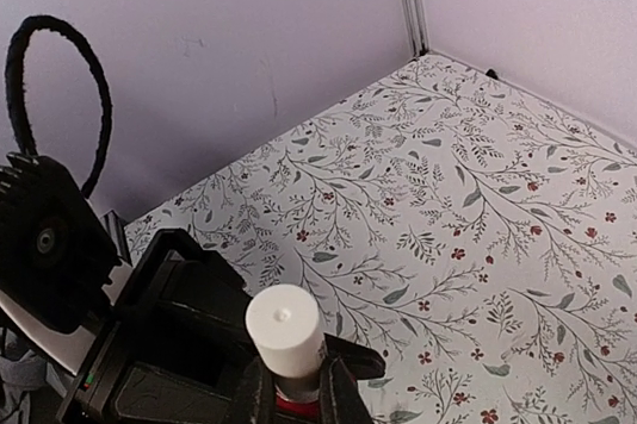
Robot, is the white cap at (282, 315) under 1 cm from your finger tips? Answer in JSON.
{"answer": false}
